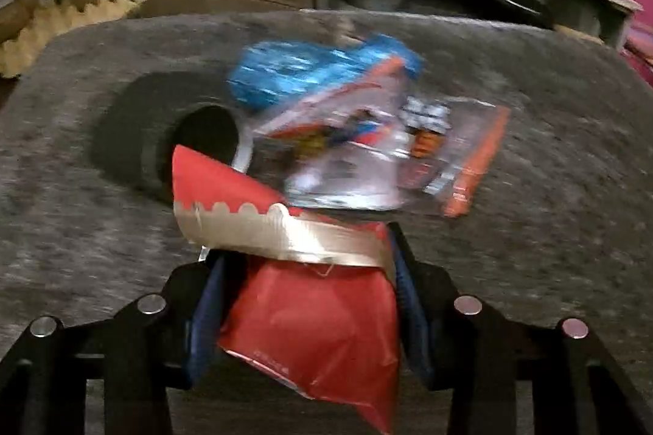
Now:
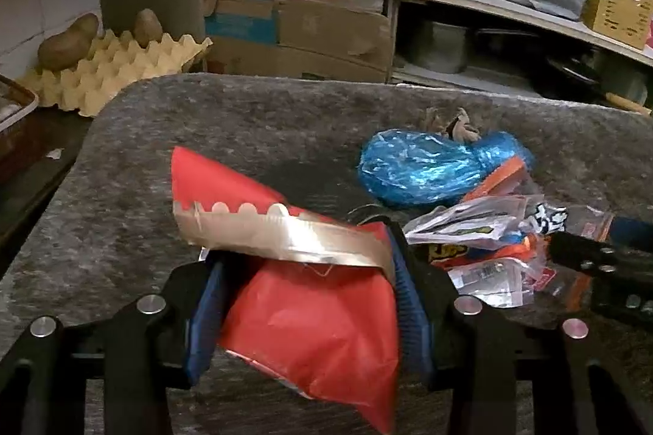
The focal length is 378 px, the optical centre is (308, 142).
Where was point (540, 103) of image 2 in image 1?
[460, 22]
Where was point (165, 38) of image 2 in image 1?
[101, 0]
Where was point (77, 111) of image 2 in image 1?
[18, 76]
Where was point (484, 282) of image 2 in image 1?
[347, 180]
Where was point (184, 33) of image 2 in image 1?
out of view
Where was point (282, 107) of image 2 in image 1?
[179, 39]
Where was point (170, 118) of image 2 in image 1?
[80, 61]
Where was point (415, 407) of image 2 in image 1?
hidden
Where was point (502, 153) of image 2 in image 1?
[380, 55]
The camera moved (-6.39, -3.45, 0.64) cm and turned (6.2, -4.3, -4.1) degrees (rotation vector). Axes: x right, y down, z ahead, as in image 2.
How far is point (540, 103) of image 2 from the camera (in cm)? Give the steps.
In image 1: (460, 22)
Lens distortion: too large to triangulate
Depth ≈ 37.8 cm
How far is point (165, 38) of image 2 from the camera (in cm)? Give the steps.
In image 1: (101, 0)
Lens distortion: too large to triangulate
Depth ≈ 66.6 cm
